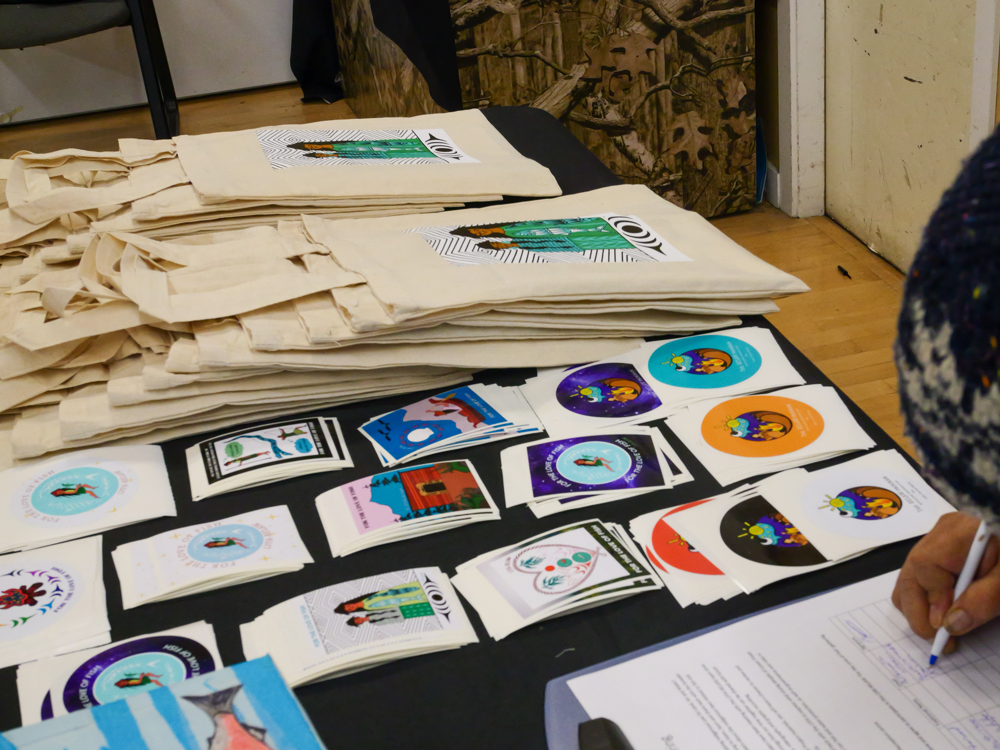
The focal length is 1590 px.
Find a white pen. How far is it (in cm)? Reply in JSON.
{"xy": [962, 586], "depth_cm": 117.7}
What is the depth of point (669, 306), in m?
1.57
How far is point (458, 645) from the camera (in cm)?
121.4
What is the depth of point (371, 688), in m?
1.18
